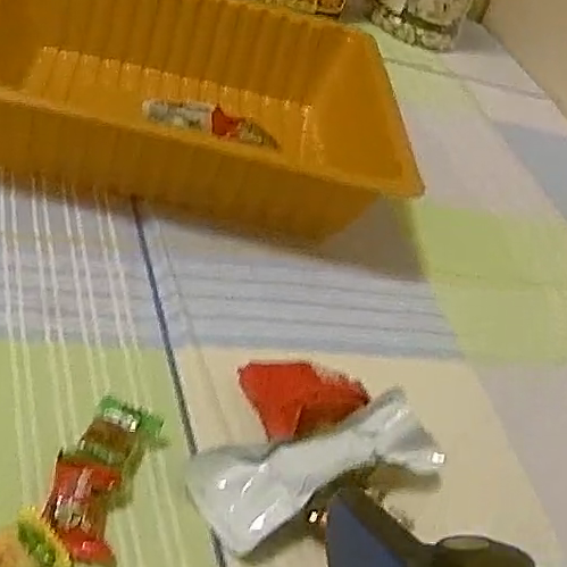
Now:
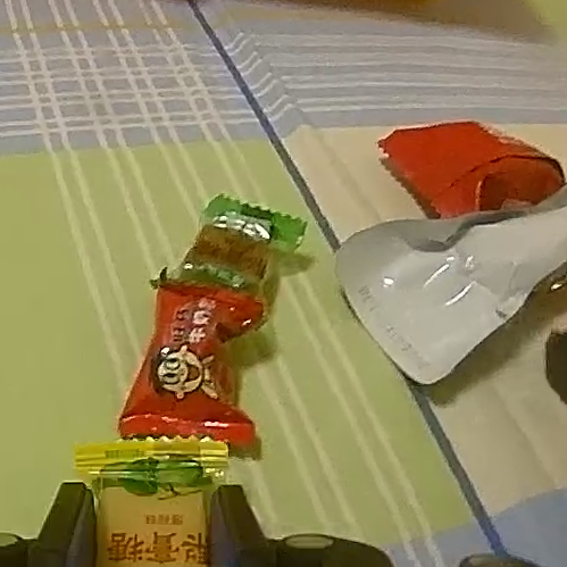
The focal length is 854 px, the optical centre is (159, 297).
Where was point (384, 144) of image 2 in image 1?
[241, 371]
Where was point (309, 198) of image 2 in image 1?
[182, 403]
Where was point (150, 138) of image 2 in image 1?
[80, 340]
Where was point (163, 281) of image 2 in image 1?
[63, 454]
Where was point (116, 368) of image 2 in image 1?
[25, 499]
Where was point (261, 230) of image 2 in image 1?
[132, 423]
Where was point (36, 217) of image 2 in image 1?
out of view
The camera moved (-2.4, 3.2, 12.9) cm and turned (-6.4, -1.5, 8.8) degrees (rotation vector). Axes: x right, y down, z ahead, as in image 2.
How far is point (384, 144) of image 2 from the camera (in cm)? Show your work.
Same point in image 1: (241, 371)
Lens distortion: too large to triangulate
Depth by eye ≈ 27.2 cm
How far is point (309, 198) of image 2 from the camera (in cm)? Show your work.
Same point in image 1: (182, 403)
Lens distortion: small
Corrected for the turn = (182, 403) rotated by (6.4, 1.5, -8.8) degrees = (213, 301)
Shift in y = 301 - 198 = 103 px
Pixels from centre = 301 - 297 = 4 px
Depth = (focal length * move down - pixels from centre * move ahead) / shift = (854 * 3.2 - 4 * 12.9) / 103 = (2732.8 - 51.6) / 103 = 2681.2 / 103 = 26.0 cm
